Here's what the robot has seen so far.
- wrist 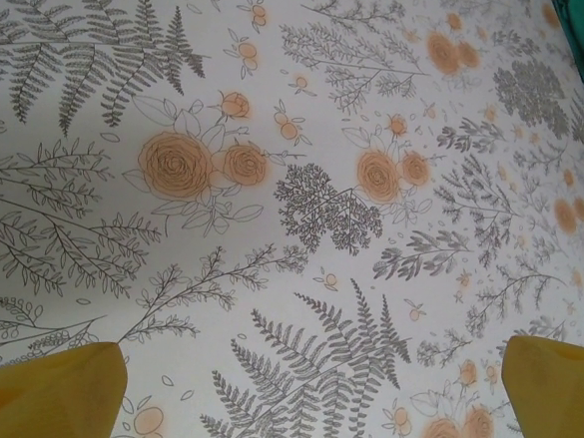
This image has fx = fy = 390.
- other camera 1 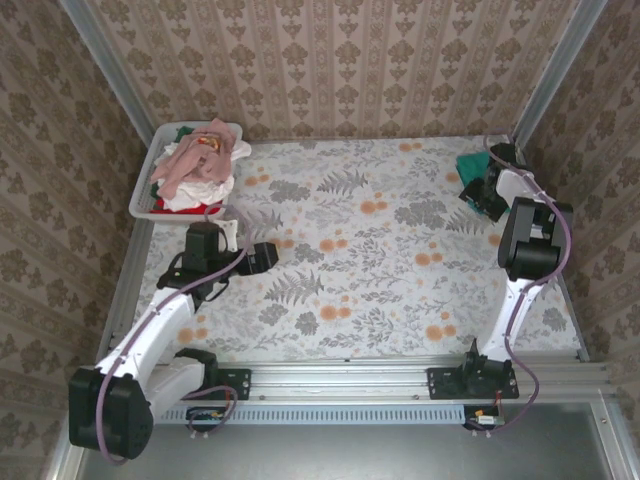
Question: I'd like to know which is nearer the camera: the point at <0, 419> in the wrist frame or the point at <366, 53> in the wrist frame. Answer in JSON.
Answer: {"estimate": "point at <0, 419> in the wrist frame"}

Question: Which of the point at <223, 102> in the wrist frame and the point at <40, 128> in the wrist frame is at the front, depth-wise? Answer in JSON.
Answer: {"estimate": "point at <40, 128> in the wrist frame"}

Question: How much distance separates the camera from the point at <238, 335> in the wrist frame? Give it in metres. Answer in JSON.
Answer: {"estimate_m": 0.212}

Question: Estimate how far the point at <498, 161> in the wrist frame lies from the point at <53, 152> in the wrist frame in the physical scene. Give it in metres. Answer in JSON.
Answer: {"estimate_m": 0.366}

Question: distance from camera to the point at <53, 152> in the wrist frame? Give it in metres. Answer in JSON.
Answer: {"estimate_m": 0.191}

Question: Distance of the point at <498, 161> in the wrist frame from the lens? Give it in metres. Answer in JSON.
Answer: {"estimate_m": 0.371}

